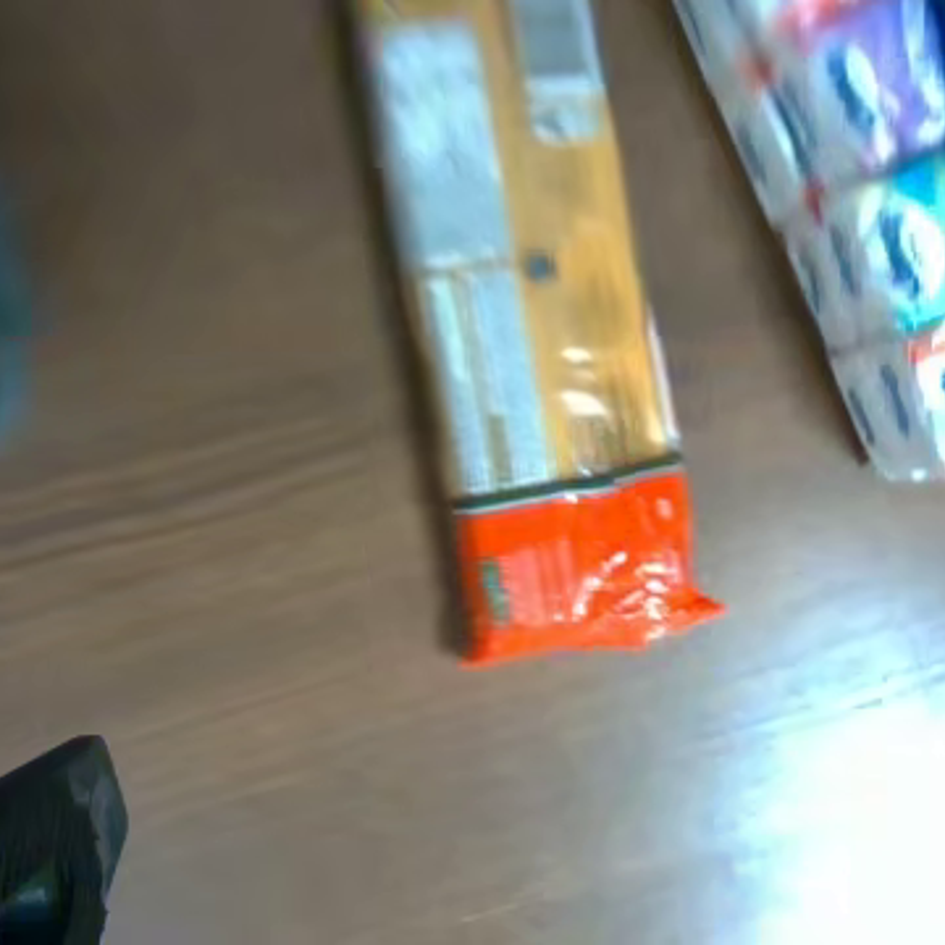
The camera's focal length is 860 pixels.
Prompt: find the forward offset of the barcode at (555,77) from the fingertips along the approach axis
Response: 25.6 cm

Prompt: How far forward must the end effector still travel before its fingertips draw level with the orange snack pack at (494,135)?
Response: 24.4 cm

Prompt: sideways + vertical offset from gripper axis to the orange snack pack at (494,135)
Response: left 1.9 cm and up 5.5 cm

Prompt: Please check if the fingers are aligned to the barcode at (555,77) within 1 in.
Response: no

